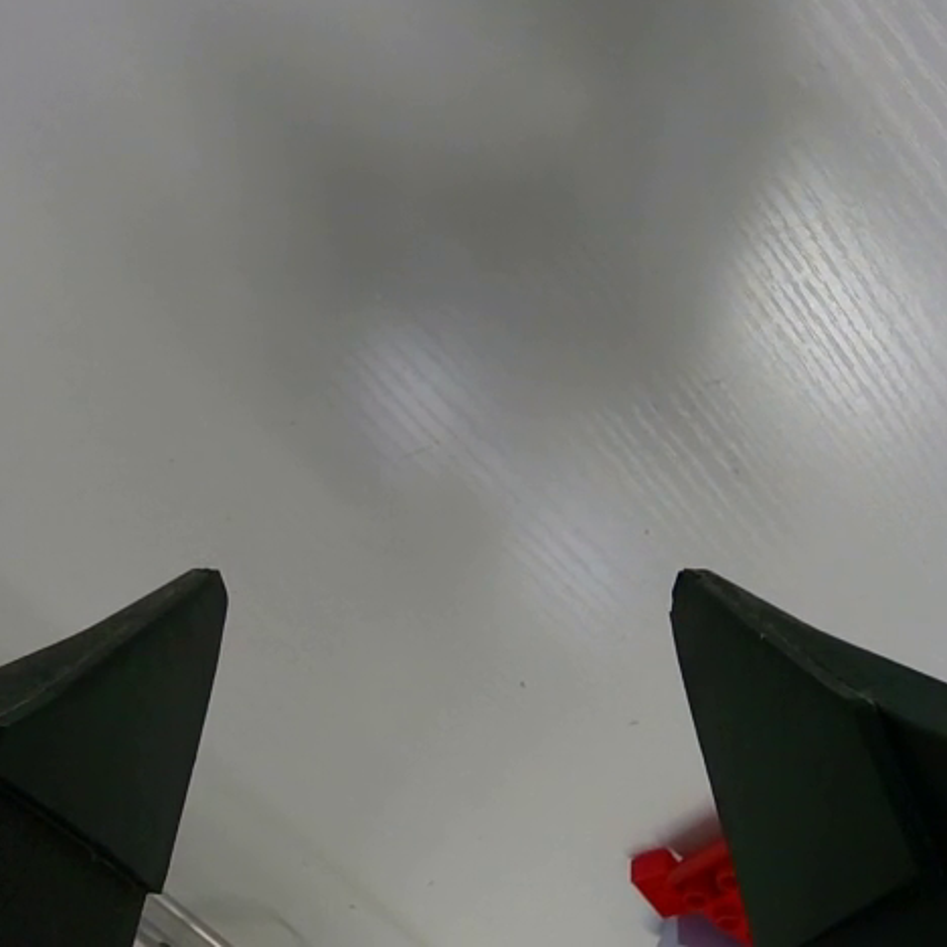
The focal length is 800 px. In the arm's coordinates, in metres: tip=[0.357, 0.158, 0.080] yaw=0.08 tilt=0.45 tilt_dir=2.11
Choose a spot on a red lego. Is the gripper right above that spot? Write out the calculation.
Red lego: pixel (695, 885)
Going straight down, the gripper lands at: (515, 402)
Offset right in the image ≈ 0.072 m
Offset up in the image ≈ -0.174 m
Image right, in the arm's axes = (cos(yaw), sin(yaw)) = (cos(0.08), sin(0.08)) = (0.997, 0.080)
Image up, in the arm's axes = (-sin(yaw), cos(yaw)) = (-0.080, 0.997)
Move = offset right × image right + offset up × image up = 0.072 × (0.997, 0.080) + (-0.174) × (-0.080, 0.997) = (0.086, -0.168) m
New position = tip + move = (0.357, 0.158) + (0.086, -0.168) = (0.443, -0.010) m
Distance to move = √(0.086² + (-0.168)²) = 0.189 m
Lined up (within 0.02 m)? 0.189 ≥ 0.02, so no
